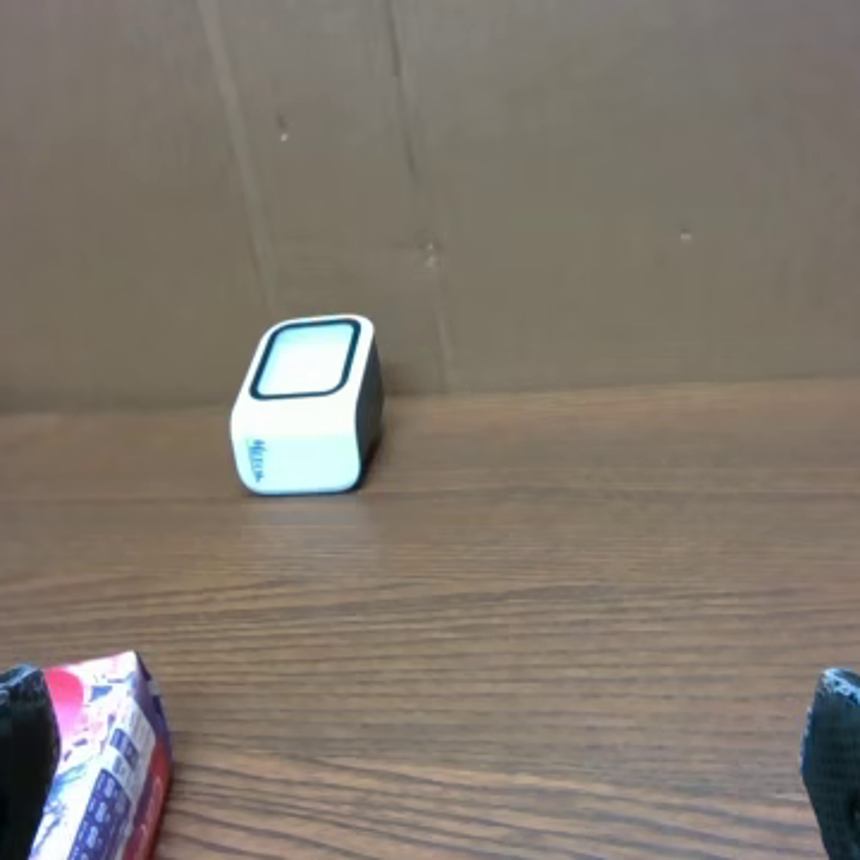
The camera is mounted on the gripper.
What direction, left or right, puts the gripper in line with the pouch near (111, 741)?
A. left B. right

A. left

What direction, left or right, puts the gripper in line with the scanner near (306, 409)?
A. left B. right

A. left

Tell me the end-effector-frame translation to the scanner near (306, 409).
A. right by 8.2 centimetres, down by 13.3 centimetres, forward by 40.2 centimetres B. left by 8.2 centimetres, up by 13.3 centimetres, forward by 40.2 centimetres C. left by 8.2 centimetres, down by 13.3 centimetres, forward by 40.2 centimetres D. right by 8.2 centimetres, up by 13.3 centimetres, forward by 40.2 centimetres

C. left by 8.2 centimetres, down by 13.3 centimetres, forward by 40.2 centimetres

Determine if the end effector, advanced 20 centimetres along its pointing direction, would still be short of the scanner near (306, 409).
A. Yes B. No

A. Yes

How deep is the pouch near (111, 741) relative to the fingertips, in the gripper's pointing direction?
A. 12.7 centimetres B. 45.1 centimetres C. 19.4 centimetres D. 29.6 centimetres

A. 12.7 centimetres

